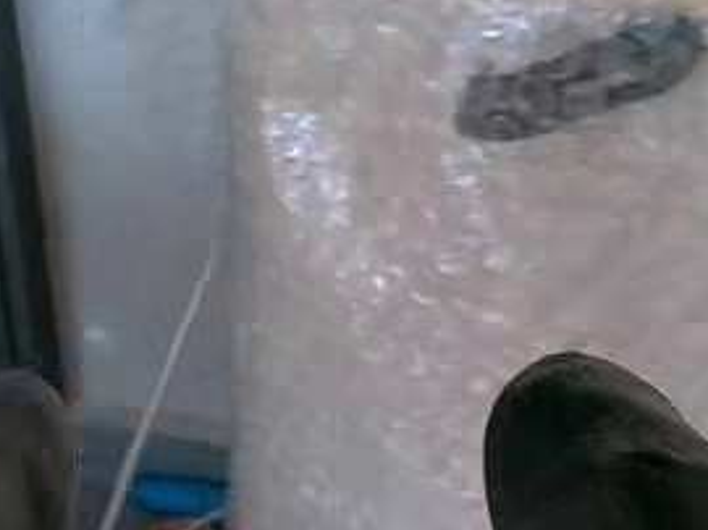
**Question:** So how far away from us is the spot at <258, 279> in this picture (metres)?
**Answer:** 0.337 m.

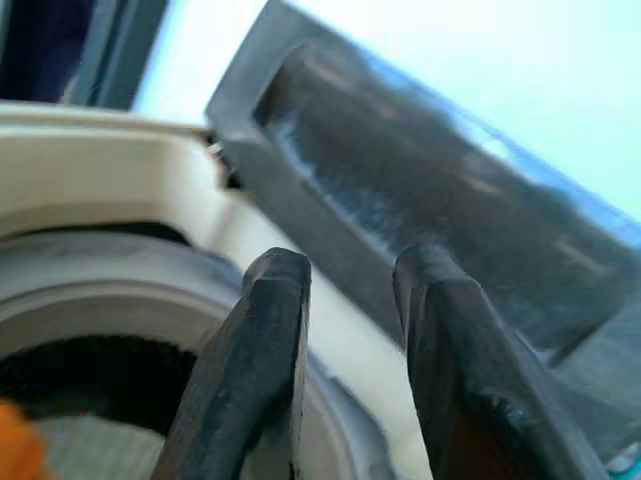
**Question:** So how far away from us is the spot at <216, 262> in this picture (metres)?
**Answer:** 0.425 m.

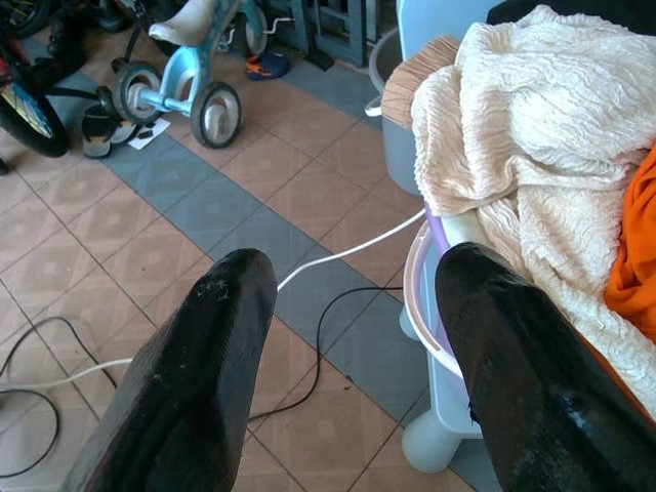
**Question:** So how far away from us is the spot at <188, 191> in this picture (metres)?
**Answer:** 1.052 m.

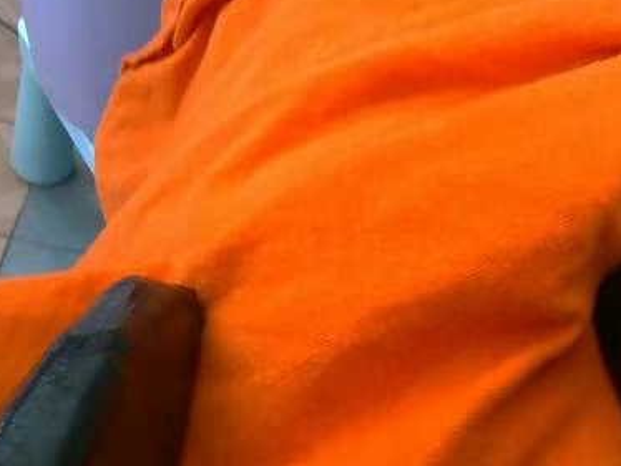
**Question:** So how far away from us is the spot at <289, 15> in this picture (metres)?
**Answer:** 0.131 m.

